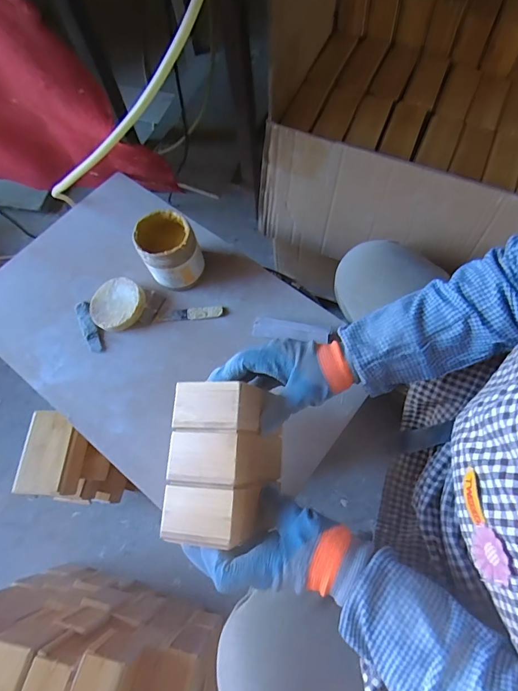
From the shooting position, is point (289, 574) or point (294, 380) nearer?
point (289, 574)

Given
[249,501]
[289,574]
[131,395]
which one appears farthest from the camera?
[131,395]

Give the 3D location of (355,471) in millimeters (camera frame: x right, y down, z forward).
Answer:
(219, 282, 879)

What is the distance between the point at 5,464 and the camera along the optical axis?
0.97 metres

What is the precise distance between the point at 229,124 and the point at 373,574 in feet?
3.03

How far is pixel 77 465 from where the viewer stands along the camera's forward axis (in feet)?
2.16

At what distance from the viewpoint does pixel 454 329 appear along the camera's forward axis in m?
0.39

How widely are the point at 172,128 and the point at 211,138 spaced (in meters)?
0.20

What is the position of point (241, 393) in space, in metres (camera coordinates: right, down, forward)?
(-0.016, 0.047, 0.398)

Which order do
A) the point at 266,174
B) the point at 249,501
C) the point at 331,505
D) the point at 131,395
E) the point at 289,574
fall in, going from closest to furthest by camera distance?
1. the point at 289,574
2. the point at 249,501
3. the point at 131,395
4. the point at 266,174
5. the point at 331,505

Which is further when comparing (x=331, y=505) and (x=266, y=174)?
(x=331, y=505)

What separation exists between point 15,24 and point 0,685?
707 millimetres

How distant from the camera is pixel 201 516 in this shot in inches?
14.72

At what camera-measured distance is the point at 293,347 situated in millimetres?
423

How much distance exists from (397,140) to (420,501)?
55.7 cm

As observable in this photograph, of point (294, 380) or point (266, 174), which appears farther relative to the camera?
point (266, 174)

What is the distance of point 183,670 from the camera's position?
1.765ft

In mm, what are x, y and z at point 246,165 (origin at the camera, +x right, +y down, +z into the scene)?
(-28, -459, 990)

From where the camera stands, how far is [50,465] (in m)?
0.65

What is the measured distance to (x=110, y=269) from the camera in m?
0.68

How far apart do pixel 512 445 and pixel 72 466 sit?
62.2 cm

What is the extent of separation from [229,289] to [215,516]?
0.37 meters

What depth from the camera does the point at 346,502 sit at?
2.848ft
